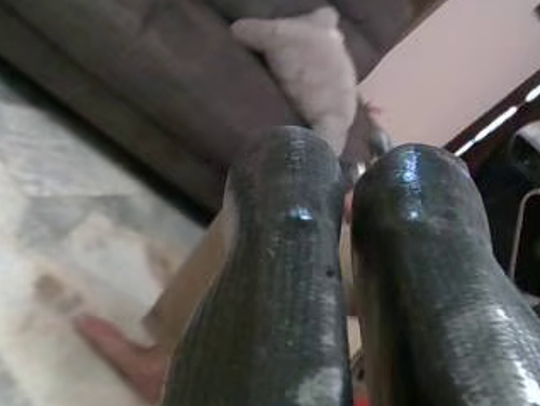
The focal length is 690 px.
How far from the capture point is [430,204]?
8.3 centimetres

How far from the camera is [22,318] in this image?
118.8 cm

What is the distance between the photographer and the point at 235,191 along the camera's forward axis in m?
0.094

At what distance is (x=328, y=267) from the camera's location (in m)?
0.075

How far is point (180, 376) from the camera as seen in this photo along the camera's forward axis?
7.0cm
